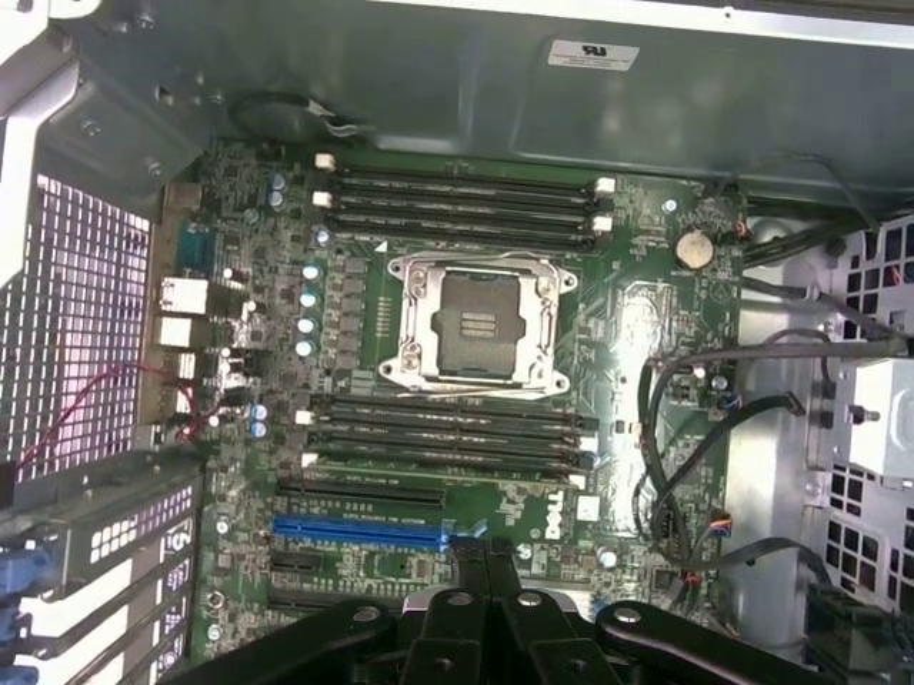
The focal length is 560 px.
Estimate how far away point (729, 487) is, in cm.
31.7
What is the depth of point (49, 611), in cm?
20.0
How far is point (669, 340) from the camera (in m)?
0.310
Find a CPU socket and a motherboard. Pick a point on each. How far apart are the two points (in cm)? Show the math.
CPU socket: pixel (480, 314), depth ≈ 30.7 cm
Motherboard: pixel (417, 334), depth ≈ 30.4 cm
Gap across the image ≈ 3.6 cm
Depth gap = 30.7 - 30.4 = 0.3 cm
Total distance = √(gap across the image² + depth gap²) = √(3.6² + 0.3²) = 3.6 cm
